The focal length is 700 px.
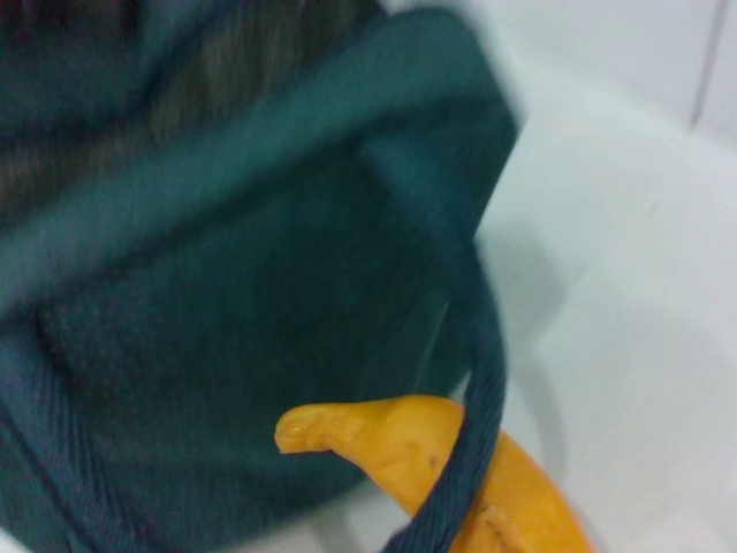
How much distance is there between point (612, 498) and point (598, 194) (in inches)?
7.94

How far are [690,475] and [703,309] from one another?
0.325ft

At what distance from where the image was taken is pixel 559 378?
1.235 feet

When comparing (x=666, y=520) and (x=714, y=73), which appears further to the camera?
(x=714, y=73)

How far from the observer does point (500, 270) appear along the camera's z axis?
429 millimetres

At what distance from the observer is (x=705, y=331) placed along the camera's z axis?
1.246ft

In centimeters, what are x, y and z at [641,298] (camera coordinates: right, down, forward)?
(15.2, 1.1, 40.0)

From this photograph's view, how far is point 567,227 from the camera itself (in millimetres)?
440

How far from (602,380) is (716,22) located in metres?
0.210

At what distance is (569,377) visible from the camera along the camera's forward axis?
0.376 meters

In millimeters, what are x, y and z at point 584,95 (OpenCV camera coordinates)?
(150, -133, 505)

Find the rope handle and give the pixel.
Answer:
[479, 404]

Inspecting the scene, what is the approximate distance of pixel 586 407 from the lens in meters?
0.364

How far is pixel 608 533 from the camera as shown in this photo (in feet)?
1.060

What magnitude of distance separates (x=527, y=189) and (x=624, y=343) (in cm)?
13.0

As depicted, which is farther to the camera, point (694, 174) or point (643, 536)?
point (694, 174)

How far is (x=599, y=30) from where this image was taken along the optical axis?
1.500 feet
